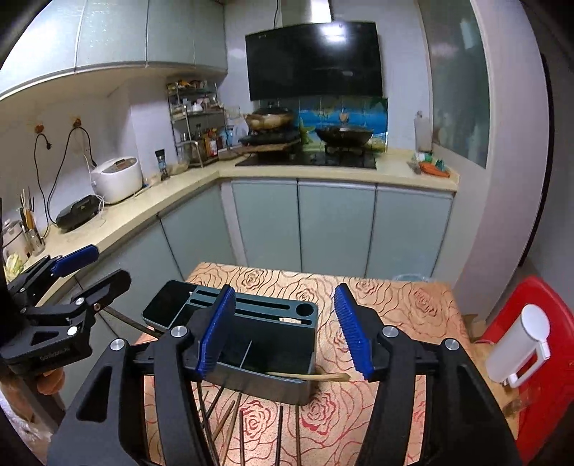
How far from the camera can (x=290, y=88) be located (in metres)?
1.16

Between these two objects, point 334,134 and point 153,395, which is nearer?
point 153,395

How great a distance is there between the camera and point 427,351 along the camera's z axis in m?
0.06

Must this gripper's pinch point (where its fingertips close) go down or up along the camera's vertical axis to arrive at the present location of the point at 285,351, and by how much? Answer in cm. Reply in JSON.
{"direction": "down", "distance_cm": 10.3}

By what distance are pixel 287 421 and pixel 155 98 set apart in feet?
5.03

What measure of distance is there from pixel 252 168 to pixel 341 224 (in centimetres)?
51.7

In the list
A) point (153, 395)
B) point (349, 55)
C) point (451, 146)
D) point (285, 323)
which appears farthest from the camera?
point (349, 55)

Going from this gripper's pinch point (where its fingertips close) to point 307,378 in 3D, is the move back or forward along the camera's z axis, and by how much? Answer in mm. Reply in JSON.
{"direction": "forward", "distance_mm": 54}

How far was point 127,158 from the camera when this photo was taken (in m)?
0.87

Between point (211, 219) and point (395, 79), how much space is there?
1.41 meters

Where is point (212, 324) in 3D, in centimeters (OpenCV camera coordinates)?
(-3.0, 3.8, 8.5)

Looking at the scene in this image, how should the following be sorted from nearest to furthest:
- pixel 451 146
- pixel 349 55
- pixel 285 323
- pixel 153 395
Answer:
pixel 285 323, pixel 153 395, pixel 451 146, pixel 349 55

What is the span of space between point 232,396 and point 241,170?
1.01m

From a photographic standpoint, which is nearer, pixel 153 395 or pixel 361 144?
pixel 153 395

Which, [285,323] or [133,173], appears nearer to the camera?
[285,323]

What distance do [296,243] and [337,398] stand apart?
962 mm

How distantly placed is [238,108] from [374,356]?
1731 mm

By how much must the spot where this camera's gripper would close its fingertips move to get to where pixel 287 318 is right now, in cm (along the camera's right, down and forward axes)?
(0.1, 5.0, 9.0)

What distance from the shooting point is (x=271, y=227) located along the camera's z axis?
3.922 feet

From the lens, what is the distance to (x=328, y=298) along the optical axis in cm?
44.5

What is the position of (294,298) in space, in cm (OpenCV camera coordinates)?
(2.0, 13.3, 45.7)

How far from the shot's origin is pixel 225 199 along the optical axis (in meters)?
1.20

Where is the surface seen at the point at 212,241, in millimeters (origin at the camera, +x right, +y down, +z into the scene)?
(-398, 36, 1165)

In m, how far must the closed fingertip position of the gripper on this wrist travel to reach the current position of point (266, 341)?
0.14

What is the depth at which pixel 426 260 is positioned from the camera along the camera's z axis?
97.8 centimetres

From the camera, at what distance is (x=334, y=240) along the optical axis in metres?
1.11

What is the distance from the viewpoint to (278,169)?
40.18 inches
